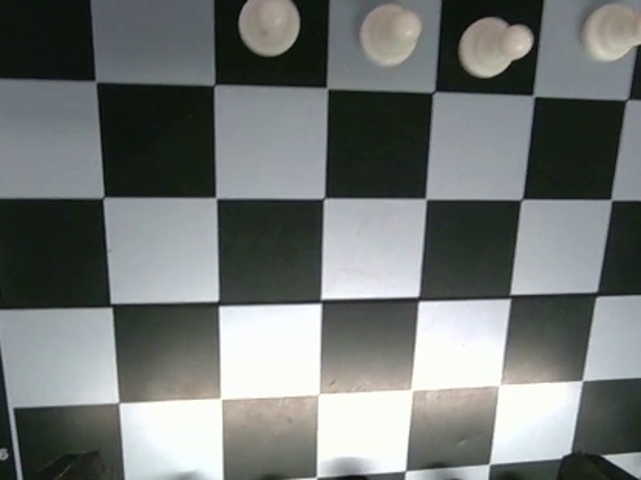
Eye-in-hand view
How far apart, point to point, are the spot at pixel (x=468, y=223) and the spot at pixel (x=204, y=22)? [metres] Round it. Digits only. 0.10
Could you work out the distance between the spot at pixel (x=176, y=133) and the spot at pixel (x=340, y=76)? [metres] Round it. Digits only. 0.05
What distance separates the spot at pixel (x=459, y=247) from the camera? [metres] Round it. Digits only. 0.19
distance camera the spot at pixel (x=204, y=22)
[metres] Round it. Digits only. 0.17
How far is the spot at pixel (x=340, y=76) from me, looking through this camera? [metres] Round it. Digits only. 0.17
